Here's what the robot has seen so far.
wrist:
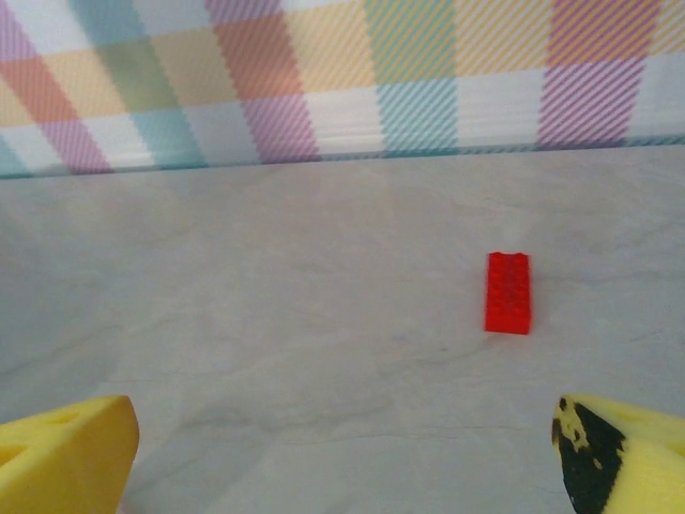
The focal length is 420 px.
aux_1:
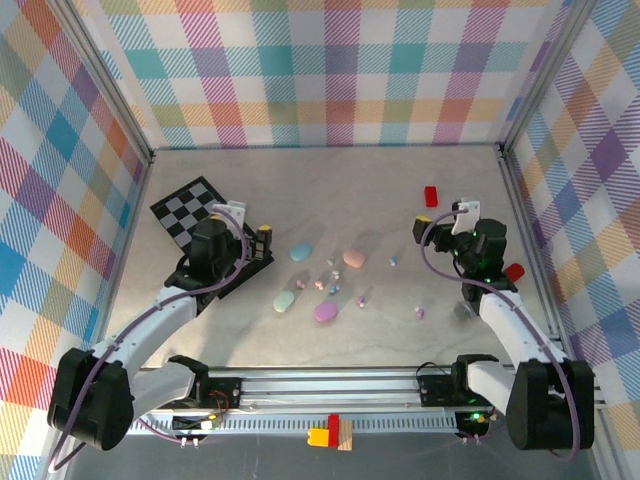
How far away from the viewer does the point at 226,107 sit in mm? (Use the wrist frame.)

541 mm

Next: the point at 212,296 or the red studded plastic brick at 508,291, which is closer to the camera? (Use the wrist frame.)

The red studded plastic brick at 508,291

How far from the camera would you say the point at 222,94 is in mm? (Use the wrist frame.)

527 mm

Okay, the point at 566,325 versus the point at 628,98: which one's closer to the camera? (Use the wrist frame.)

The point at 566,325

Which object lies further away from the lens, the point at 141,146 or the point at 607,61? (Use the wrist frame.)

The point at 141,146

